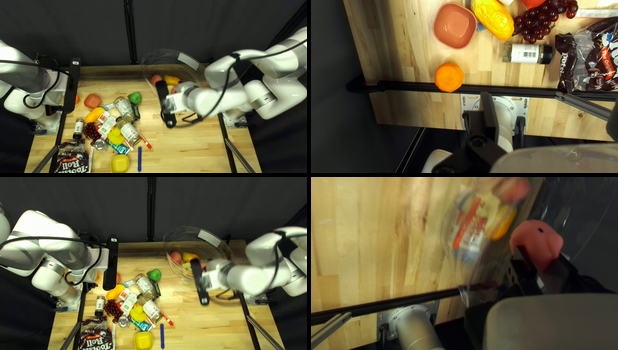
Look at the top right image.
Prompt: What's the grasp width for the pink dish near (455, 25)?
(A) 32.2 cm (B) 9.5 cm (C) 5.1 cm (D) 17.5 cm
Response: (B) 9.5 cm

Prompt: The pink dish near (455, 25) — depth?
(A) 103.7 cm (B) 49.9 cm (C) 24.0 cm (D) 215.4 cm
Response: (B) 49.9 cm

